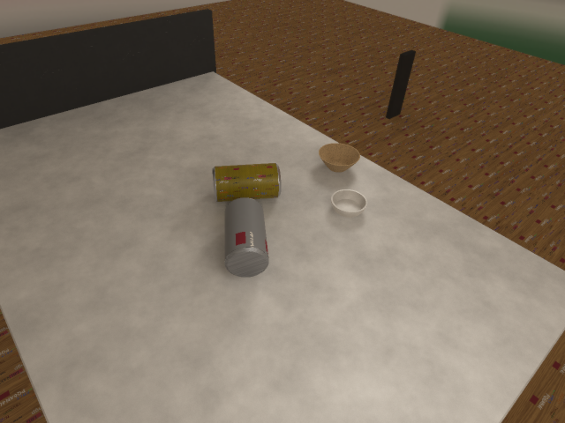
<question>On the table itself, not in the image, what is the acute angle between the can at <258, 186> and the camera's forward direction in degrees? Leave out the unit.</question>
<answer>79</answer>
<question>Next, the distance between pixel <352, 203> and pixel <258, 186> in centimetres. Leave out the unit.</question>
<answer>18</answer>
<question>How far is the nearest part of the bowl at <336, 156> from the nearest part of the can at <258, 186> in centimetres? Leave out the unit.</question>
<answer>10</answer>
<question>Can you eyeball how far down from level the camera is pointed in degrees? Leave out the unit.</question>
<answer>41</answer>
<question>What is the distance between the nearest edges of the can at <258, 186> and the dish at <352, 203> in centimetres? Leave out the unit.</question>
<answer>9</answer>
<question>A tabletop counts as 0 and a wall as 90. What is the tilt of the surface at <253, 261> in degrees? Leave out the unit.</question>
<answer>90</answer>
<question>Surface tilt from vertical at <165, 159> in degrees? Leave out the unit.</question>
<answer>90</answer>
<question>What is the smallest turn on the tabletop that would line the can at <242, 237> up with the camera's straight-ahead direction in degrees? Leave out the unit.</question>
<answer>8</answer>
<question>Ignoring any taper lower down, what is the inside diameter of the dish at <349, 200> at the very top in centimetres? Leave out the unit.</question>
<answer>6</answer>
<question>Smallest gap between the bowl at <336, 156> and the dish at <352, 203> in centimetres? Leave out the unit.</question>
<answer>6</answer>
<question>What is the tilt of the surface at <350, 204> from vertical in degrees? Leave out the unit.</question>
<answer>89</answer>
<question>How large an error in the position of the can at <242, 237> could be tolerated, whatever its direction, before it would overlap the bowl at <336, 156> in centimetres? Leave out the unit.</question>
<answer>20</answer>
